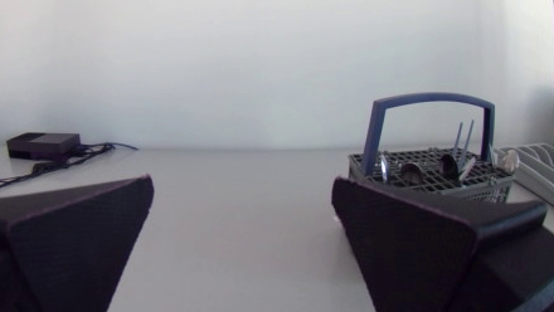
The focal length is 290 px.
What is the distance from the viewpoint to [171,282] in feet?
1.005

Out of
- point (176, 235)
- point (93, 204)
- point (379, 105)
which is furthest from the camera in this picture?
point (176, 235)

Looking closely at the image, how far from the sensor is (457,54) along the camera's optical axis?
79.1cm

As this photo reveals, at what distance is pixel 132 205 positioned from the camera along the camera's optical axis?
8.4cm

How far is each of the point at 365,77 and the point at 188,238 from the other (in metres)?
0.655

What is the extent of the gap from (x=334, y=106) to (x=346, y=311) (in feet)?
2.050

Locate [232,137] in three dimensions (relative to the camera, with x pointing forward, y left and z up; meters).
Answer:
(0.812, 0.128, 0.052)

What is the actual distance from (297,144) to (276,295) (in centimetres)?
56.9

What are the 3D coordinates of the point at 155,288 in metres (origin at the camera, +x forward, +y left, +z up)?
(0.292, 0.137, -0.163)

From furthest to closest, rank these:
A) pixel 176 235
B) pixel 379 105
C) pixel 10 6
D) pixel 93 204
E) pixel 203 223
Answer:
pixel 10 6
pixel 203 223
pixel 176 235
pixel 379 105
pixel 93 204

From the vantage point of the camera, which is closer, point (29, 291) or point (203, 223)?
point (29, 291)

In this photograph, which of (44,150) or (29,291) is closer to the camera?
(29,291)

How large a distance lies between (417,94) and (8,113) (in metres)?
1.246

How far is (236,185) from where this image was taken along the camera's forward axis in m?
0.588

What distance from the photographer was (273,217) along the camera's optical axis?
1.552ft

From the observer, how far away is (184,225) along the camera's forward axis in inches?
16.89

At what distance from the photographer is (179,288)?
0.979 feet

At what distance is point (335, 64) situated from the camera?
2.532ft

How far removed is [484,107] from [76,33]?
1.031m

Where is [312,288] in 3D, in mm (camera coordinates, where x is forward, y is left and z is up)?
(313, -46, -158)

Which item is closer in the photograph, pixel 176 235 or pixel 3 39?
pixel 176 235

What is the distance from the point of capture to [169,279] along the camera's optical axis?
0.310 meters

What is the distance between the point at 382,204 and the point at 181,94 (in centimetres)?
76.6
